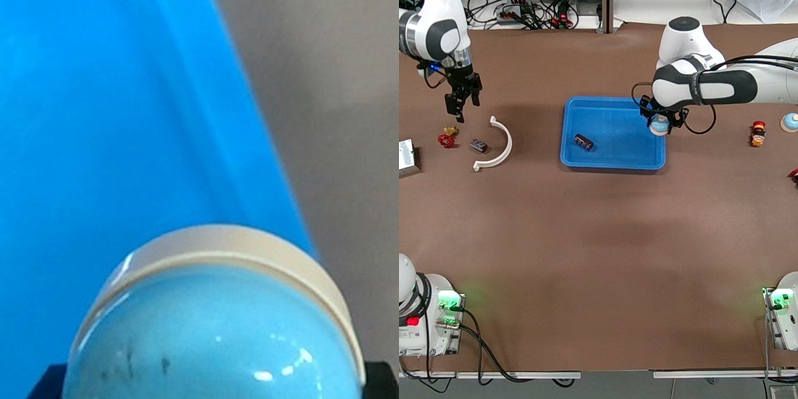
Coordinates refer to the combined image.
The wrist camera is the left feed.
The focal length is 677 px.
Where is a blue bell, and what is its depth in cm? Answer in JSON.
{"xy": [208, 394], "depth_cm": 11.3}
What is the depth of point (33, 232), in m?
0.231
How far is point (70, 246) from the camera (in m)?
0.232
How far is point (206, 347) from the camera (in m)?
0.116
